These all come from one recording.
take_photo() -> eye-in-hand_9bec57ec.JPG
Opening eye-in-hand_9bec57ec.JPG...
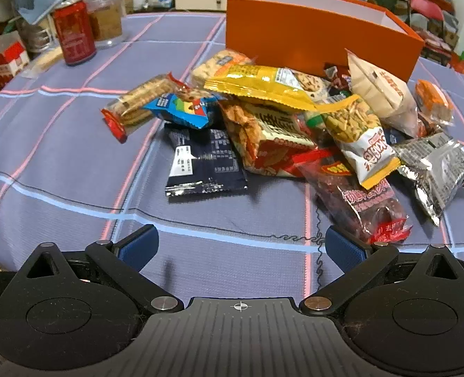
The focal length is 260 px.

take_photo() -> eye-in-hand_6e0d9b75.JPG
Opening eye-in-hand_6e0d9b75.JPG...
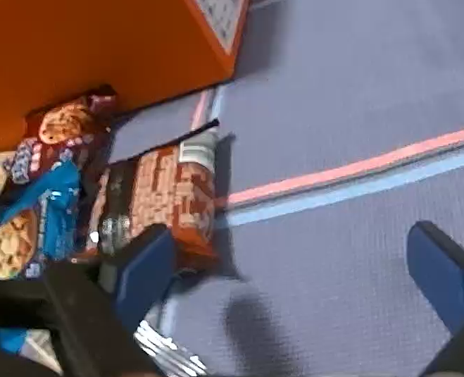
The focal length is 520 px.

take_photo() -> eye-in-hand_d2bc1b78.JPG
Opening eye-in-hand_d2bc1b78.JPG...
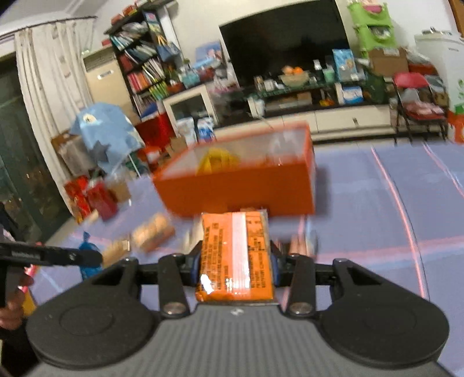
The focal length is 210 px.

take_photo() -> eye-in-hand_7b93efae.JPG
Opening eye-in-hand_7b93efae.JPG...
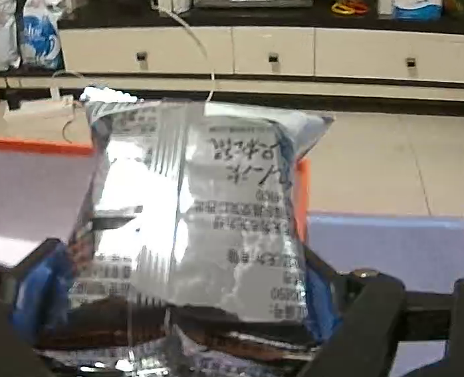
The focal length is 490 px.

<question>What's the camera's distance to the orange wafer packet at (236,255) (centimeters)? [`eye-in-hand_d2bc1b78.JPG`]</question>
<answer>10.9 centimeters.</answer>
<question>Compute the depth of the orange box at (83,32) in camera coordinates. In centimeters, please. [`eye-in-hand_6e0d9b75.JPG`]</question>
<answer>26.2 centimeters.</answer>
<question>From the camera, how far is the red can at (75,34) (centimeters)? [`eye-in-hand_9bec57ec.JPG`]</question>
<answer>31.6 centimeters.</answer>
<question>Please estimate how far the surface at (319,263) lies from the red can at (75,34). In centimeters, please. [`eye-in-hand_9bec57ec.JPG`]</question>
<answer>46.5 centimeters.</answer>
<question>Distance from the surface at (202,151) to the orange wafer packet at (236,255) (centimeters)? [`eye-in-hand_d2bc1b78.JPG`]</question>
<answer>42.7 centimeters.</answer>
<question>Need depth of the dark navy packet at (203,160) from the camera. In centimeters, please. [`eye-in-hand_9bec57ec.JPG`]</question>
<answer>21.3 centimeters.</answer>
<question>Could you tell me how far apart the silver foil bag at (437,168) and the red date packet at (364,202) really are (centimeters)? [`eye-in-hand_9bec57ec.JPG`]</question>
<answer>9.7 centimeters.</answer>
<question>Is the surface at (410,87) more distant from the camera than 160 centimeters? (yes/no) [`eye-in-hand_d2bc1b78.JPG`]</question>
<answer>No.</answer>
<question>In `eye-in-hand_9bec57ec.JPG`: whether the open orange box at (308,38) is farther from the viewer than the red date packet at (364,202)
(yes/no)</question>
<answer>Yes.</answer>
